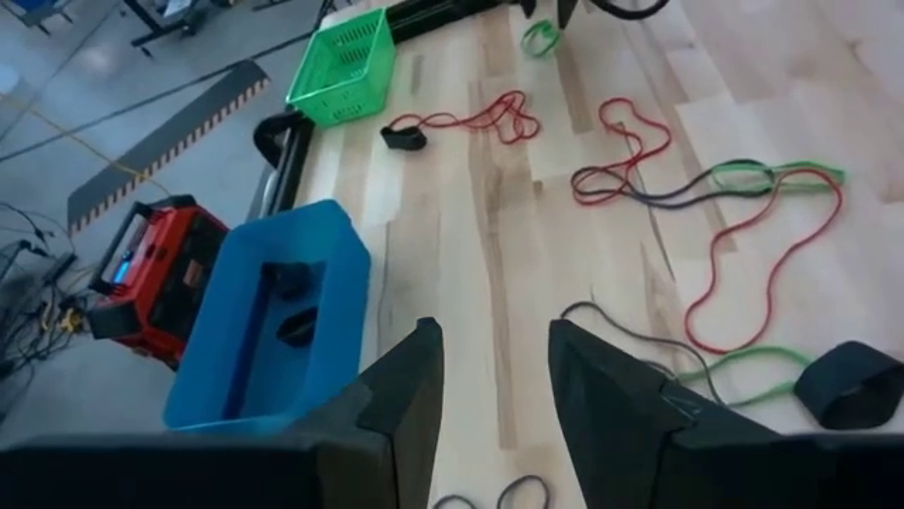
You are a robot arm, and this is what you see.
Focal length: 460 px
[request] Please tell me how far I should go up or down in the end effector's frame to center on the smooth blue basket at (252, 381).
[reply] Down 18.1 cm.
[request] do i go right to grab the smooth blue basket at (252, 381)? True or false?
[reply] false
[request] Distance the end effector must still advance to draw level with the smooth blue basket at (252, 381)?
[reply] 24.0 cm.
